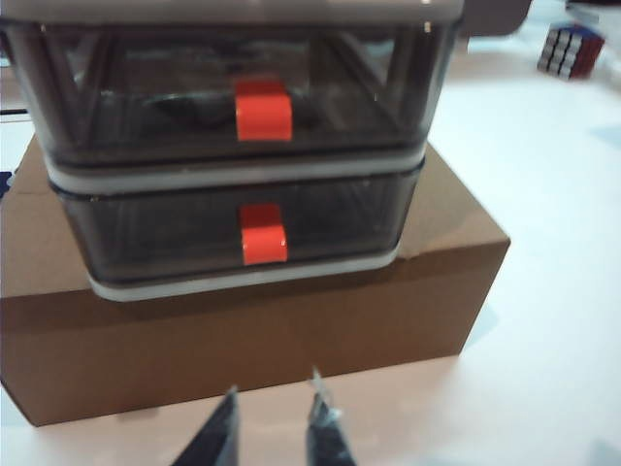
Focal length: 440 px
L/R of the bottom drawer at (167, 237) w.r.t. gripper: Left
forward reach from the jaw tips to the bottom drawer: 80 mm
